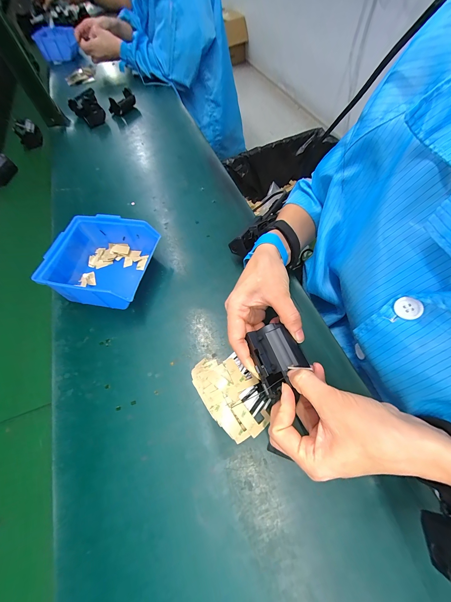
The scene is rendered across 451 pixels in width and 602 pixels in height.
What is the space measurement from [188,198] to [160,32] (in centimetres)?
59.8

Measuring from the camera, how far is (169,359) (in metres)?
0.31

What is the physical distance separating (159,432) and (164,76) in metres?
0.96

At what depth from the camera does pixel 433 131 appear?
176mm

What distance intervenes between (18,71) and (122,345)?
25.34 inches

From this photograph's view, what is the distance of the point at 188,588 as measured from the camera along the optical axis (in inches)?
8.28

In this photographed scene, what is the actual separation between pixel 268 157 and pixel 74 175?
58.1 cm

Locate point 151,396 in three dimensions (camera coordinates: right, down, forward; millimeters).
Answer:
(-90, 116, 290)

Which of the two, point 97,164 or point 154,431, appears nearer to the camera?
point 154,431

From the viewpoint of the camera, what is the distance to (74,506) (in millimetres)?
242

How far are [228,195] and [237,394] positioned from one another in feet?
1.20

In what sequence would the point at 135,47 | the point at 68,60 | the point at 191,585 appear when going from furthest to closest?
the point at 68,60 → the point at 135,47 → the point at 191,585

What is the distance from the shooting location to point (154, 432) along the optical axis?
27.2cm

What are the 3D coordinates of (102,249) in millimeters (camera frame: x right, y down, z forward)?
(-209, -87, 407)

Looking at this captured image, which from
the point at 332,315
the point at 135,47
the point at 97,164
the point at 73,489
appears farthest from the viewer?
the point at 135,47

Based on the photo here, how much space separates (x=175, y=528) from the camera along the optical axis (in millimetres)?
231

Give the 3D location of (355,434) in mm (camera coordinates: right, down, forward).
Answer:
(94, 97, 173)

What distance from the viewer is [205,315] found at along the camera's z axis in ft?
1.11

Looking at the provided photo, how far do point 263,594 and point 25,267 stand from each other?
0.89m

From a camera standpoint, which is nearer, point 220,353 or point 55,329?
point 220,353

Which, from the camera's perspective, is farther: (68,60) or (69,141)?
(68,60)

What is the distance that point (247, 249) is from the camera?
346 millimetres

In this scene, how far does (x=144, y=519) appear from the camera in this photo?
0.23 metres
